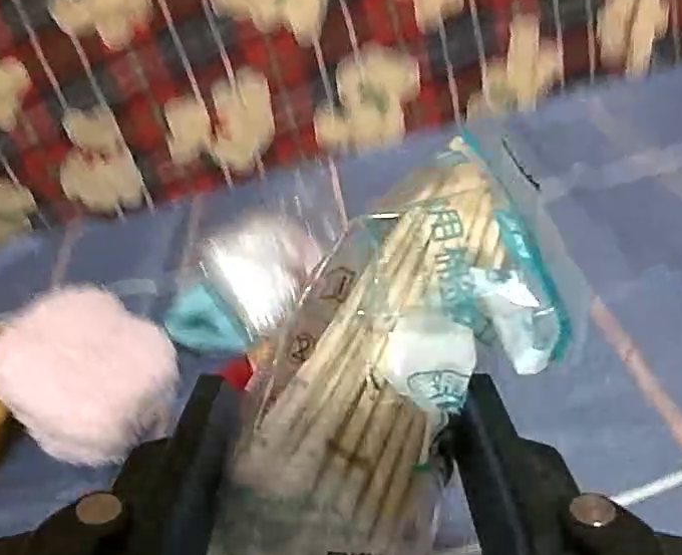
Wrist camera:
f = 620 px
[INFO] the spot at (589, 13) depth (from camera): 37cm
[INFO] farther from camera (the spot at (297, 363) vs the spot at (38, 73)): the spot at (38, 73)
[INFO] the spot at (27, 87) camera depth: 34cm
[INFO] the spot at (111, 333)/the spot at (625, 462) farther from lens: the spot at (111, 333)
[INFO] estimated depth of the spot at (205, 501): 9cm
